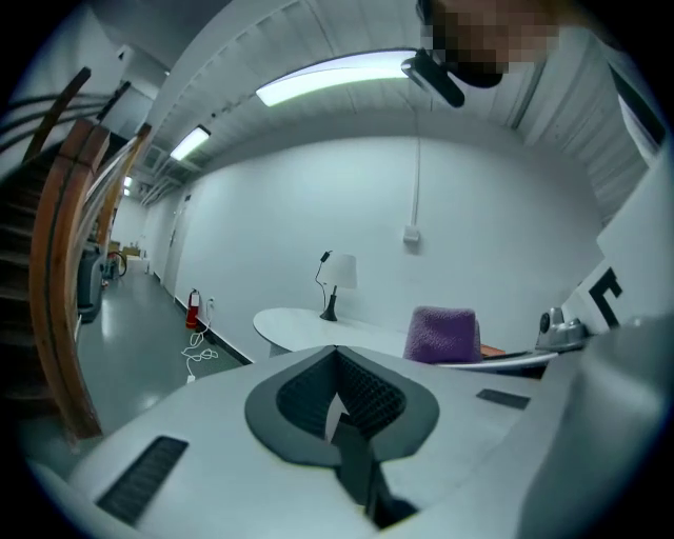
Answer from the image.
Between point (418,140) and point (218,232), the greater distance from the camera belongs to point (218,232).
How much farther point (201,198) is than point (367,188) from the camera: 0.85 m.
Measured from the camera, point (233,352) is 1.25 m away.
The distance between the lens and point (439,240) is 0.85 m.
